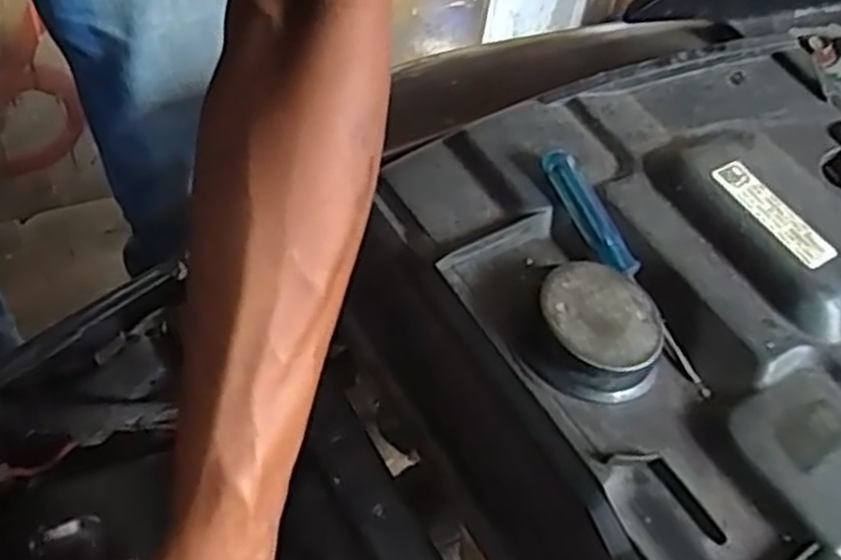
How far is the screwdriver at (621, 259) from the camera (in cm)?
38.3
